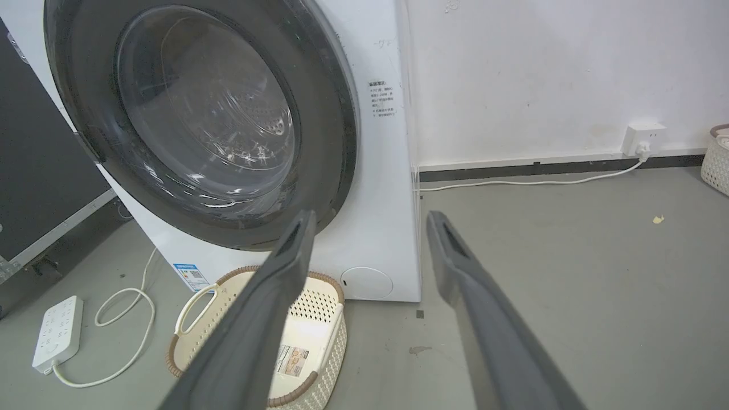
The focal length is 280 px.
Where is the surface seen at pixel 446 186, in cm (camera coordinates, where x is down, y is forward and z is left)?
(-5.9, 100.1, -30.1)

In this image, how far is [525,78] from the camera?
31.20 inches

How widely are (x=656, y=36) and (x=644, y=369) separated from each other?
2.671ft

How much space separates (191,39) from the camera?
390 millimetres

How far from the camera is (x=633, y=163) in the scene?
0.854 meters

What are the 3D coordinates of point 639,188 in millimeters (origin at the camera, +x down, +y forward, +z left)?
(-42, 809, -835)

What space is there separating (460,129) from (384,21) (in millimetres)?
664

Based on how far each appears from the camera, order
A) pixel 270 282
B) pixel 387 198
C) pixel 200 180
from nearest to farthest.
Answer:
pixel 270 282, pixel 387 198, pixel 200 180

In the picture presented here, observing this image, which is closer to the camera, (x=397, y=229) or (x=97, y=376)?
(x=397, y=229)

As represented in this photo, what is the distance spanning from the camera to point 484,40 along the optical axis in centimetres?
76.1

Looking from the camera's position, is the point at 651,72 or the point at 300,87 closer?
the point at 300,87

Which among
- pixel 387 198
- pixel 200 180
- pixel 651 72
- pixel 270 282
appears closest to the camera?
pixel 270 282

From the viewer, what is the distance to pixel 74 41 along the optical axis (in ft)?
1.214

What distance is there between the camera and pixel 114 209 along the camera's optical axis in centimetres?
118.3

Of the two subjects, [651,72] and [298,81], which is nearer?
[298,81]

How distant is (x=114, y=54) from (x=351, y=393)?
68.7 cm

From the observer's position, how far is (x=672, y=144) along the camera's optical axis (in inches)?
32.42

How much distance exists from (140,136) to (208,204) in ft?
0.531

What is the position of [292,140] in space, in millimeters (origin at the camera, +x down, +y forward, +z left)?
(-97, 440, 110)

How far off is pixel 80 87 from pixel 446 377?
2.581 ft

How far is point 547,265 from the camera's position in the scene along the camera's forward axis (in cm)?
66.4

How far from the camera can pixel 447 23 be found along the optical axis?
75.6 cm

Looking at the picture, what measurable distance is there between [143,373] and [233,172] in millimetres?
519
